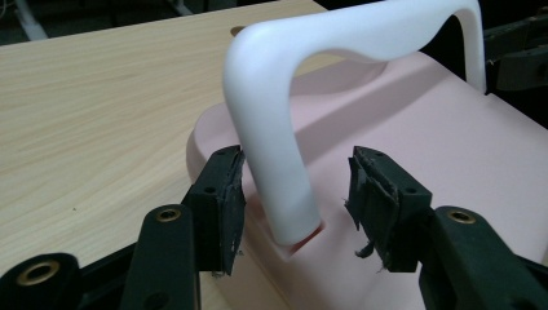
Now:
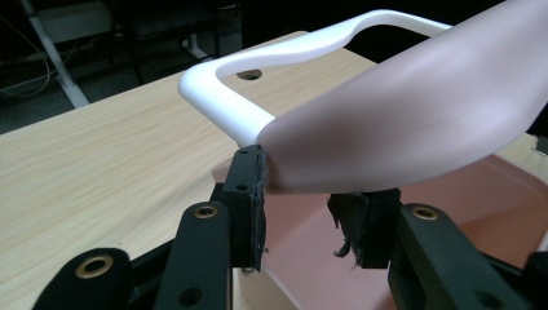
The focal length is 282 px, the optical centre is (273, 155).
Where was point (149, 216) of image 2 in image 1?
[115, 180]
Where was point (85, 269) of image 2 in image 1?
on the gripper
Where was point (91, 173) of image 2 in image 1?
[44, 121]
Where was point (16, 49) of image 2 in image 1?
out of view
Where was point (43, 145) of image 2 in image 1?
out of view
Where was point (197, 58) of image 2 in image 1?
[182, 16]
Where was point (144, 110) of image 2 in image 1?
[118, 56]
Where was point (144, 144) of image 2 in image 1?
[115, 94]
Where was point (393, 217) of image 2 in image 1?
on the gripper
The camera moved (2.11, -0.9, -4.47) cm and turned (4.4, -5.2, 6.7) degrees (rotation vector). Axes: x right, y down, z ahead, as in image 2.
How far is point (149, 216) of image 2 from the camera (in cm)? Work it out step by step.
In image 1: (115, 180)
Lens distortion: small
Without the rotation = (115, 180) rotated by (-4.4, 5.2, -6.7) degrees = (150, 217)
Disparity in x = 150 − 149 = 1 px, too small to triangulate
Depth by eye ≈ 31.9 cm
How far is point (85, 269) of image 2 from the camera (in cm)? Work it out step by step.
In image 1: it moves with the camera, so can't triangulate
Depth by eye ≈ 5.6 cm
